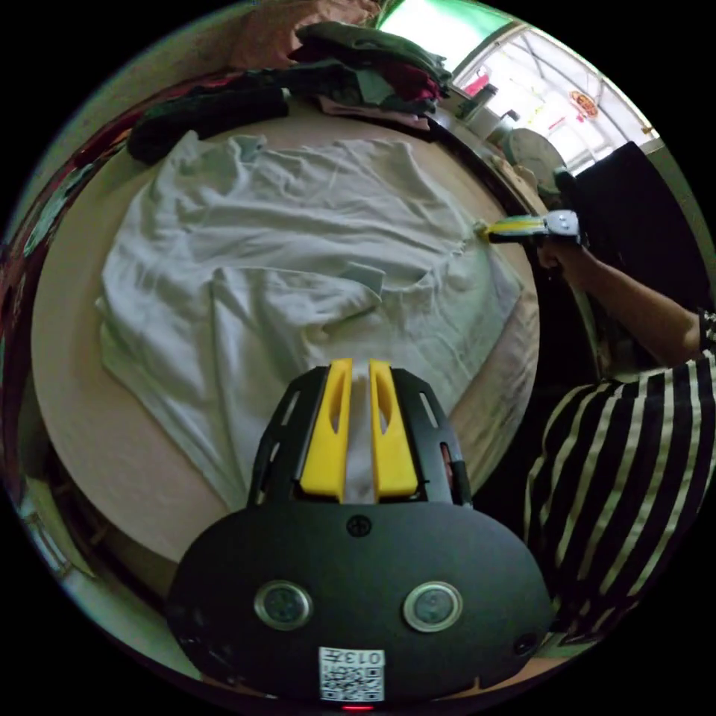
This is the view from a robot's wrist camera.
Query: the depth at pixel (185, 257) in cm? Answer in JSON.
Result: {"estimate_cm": 13.7}
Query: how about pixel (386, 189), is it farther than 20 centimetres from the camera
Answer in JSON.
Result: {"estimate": true}
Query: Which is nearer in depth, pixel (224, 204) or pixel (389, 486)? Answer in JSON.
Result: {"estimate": "pixel (389, 486)"}
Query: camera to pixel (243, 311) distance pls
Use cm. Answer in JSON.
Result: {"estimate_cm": 15.7}
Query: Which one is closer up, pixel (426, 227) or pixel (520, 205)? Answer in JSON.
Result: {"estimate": "pixel (426, 227)"}
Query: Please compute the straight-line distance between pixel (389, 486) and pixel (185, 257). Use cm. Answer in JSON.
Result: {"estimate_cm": 23.2}
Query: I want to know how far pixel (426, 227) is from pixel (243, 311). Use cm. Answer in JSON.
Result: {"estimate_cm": 25.4}
